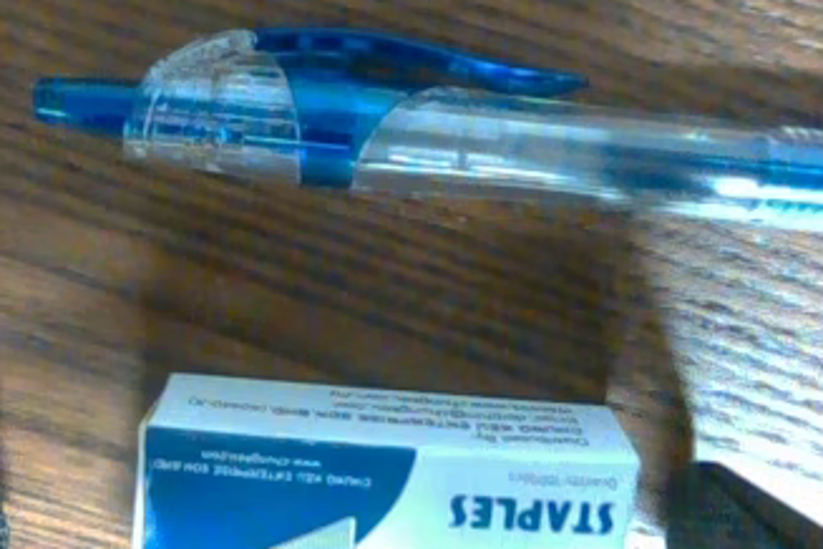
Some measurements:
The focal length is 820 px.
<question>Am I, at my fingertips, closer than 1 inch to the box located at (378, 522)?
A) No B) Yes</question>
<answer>B) Yes</answer>
